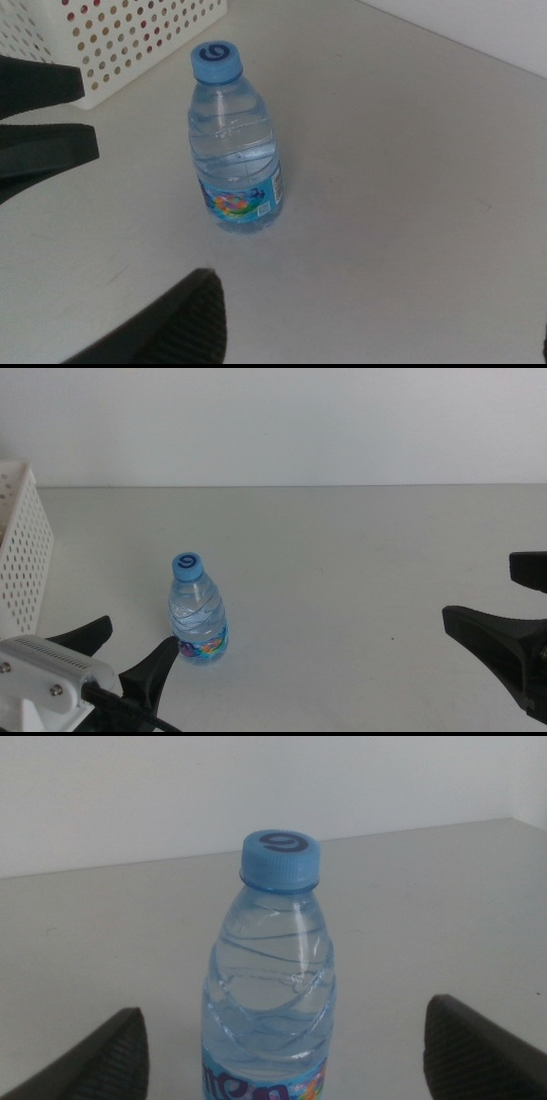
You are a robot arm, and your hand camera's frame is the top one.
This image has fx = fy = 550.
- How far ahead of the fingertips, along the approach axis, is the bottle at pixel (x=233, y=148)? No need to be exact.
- 11 inches
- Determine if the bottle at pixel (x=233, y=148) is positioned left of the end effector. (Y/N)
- Y
